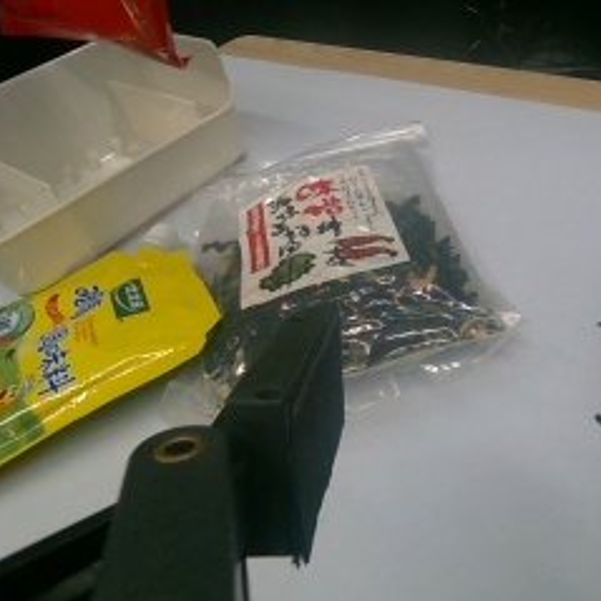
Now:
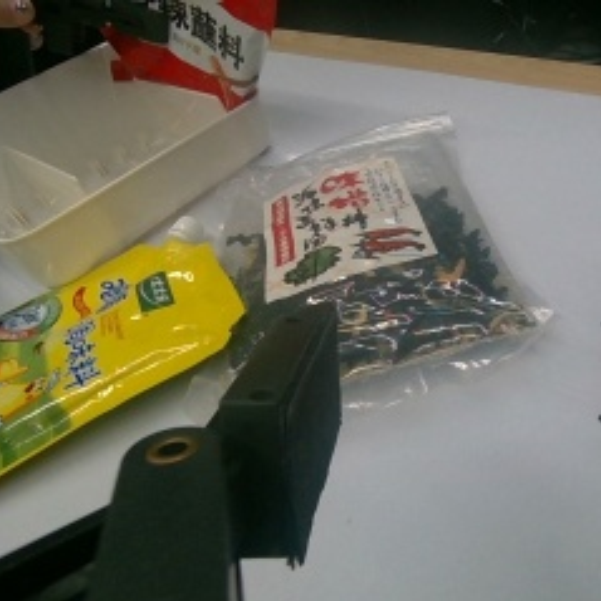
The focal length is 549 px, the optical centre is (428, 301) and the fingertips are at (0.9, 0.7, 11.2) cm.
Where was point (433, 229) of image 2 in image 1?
[405, 236]
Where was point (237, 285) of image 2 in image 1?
[212, 291]
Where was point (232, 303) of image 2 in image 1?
[208, 308]
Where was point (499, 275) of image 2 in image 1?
[468, 281]
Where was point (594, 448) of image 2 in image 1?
[569, 449]
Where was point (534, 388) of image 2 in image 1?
[503, 390]
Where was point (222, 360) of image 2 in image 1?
[198, 366]
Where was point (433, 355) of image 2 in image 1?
[404, 359]
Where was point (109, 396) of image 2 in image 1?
[84, 401]
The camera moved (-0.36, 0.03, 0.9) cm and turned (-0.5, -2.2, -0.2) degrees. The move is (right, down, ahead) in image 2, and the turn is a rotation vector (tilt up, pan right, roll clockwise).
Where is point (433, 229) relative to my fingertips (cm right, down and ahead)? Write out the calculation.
Match in image 1: (405, 236)
Lens distortion: small
Without the rotation = (405, 236) rotated by (0.5, 2.2, 0.2) degrees = (426, 231)
Disparity in x = 426 - 433 = -7 px, too small to triangulate
Depth by eye ~ 32.9 cm
Right of the camera = (x - centre x) * depth / focal length = (433 - 428) * 32.9 / 549 = 0.3 cm
Down from the camera = (y - centre y) * depth / focal length = (229 - 301) * 32.9 / 549 = -4.3 cm
From the fingertips = (right, down, depth) - fingertips = (0.3, -4.3, 32.9) - (0.9, 0.7, 11.2) = (-0.6, -5.0, 21.7) cm
Between the fingers? no
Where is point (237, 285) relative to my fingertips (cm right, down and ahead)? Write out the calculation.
Match in image 1: (212, 291)
Lens distortion: small
Without the rotation = (212, 291) rotated by (0.5, 2.2, 0.2) degrees = (236, 286)
Disparity in x = 236 - 237 = -1 px, too small to triangulate
Depth by eye ~ 32.9 cm
Right of the camera = (x - centre x) * depth / focal length = (237 - 428) * 32.9 / 549 = -11.4 cm
Down from the camera = (y - centre y) * depth / focal length = (285 - 301) * 32.9 / 549 = -1.0 cm
From the fingertips = (right, down, depth) - fingertips = (-11.4, -1.0, 32.9) - (0.9, 0.7, 11.2) = (-12.3, -1.7, 21.7) cm
Between the fingers? no
